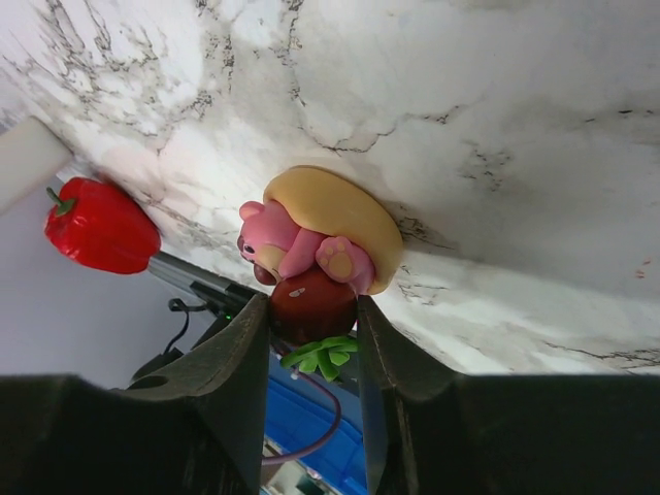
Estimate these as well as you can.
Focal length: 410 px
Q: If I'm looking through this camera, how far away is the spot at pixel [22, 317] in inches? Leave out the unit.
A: 21.3
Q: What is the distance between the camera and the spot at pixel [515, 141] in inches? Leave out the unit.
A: 3.7
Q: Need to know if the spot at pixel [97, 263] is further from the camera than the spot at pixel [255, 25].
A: Yes.
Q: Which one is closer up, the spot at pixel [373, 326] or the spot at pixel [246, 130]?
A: spot at pixel [373, 326]
